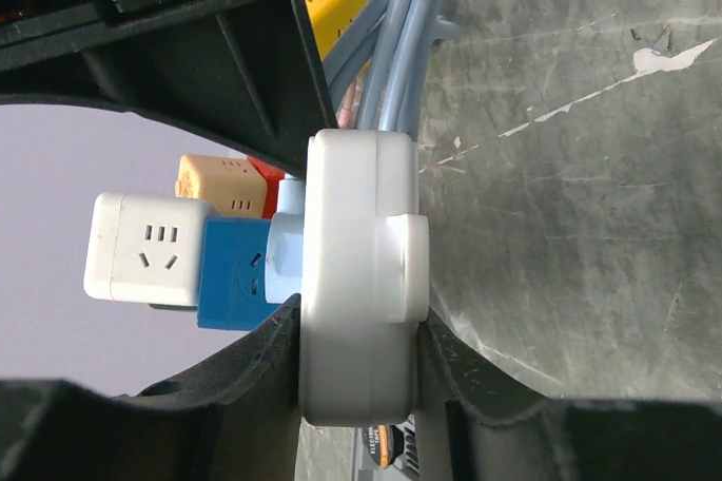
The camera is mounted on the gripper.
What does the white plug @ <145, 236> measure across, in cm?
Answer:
5.9
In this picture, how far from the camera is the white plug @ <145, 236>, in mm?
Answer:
233
